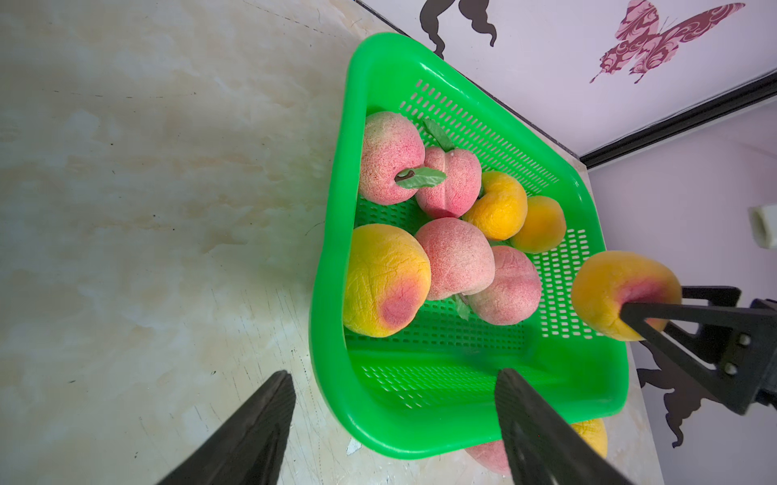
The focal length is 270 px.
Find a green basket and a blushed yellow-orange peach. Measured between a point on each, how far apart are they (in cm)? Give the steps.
Green basket: pixel (406, 386), depth ≈ 18.4 cm
Blushed yellow-orange peach: pixel (389, 270), depth ≈ 17.1 cm
Gap across the image ≈ 7.6 cm
Depth gap = 18.4 − 17.1 = 1.3 cm
Total distance = √(gap across the image² + depth gap²) = √(7.6² + 1.3²) = 7.7 cm
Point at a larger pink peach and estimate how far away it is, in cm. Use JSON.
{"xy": [392, 148], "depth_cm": 20.7}
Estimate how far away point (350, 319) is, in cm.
17.7
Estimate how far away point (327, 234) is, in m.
0.14
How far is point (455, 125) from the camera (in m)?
0.27
